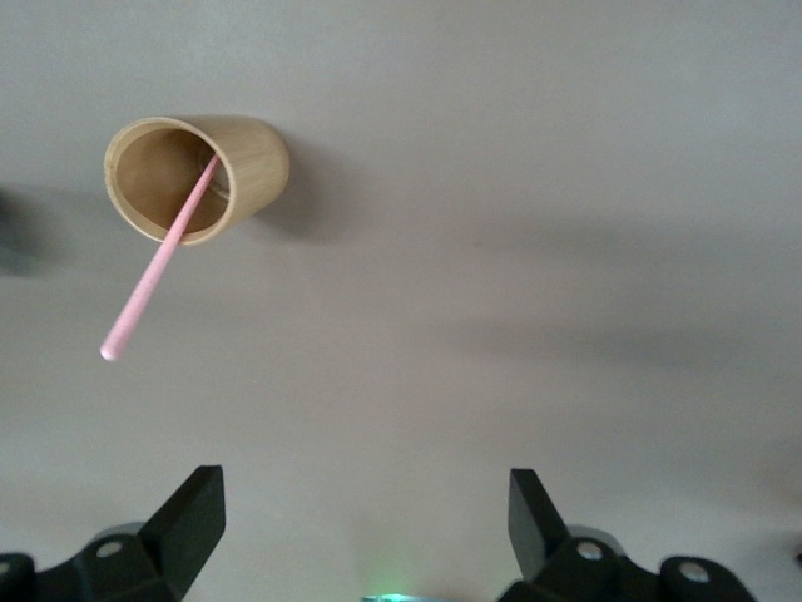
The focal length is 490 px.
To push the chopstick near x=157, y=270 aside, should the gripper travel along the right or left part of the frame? left
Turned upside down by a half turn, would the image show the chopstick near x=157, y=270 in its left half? no
